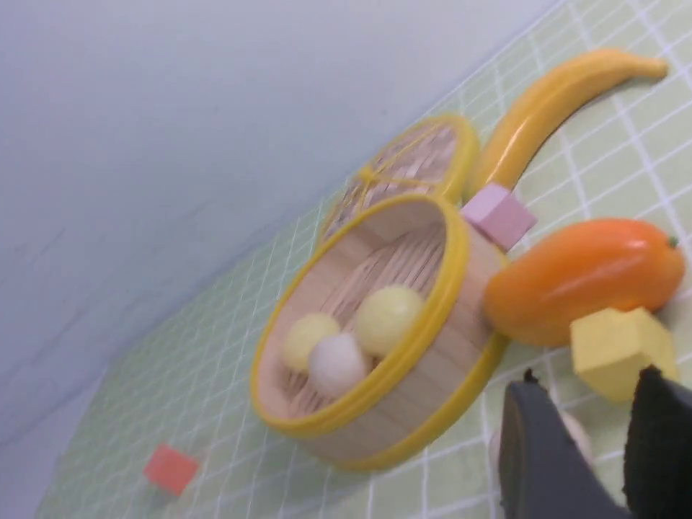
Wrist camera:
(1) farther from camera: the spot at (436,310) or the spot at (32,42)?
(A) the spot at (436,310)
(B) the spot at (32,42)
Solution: (B) the spot at (32,42)
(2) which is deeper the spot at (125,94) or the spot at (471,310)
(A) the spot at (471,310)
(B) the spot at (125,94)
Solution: (B) the spot at (125,94)
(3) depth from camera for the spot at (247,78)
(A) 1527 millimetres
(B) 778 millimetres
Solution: (B) 778 millimetres
